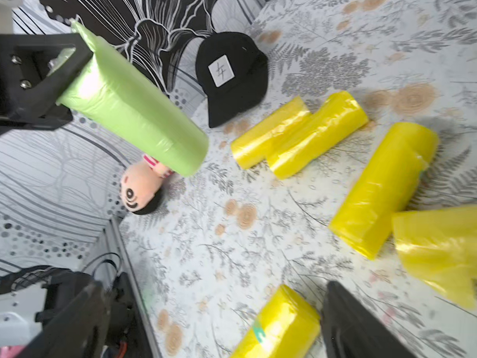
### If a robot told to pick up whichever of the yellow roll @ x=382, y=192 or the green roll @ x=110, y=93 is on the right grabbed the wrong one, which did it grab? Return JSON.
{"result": "the green roll"}

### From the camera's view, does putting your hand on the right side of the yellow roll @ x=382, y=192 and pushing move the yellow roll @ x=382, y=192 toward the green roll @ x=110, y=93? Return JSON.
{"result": "yes"}

